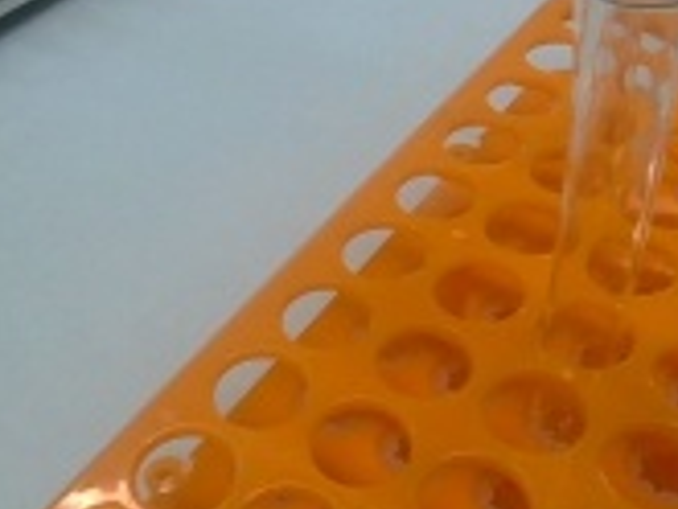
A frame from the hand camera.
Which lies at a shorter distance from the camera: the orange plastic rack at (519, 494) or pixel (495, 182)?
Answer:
The closer one is the orange plastic rack at (519, 494).
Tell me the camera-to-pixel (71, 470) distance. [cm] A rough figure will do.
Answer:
The camera is 21 centimeters from pixel (71, 470).
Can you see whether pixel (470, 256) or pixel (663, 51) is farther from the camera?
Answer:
I think pixel (470, 256).
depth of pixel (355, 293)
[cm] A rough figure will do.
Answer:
I'd estimate 19 centimeters.
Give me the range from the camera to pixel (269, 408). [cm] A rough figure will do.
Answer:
It's 17 centimeters away.
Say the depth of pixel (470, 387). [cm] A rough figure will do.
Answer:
The depth is 17 centimeters.
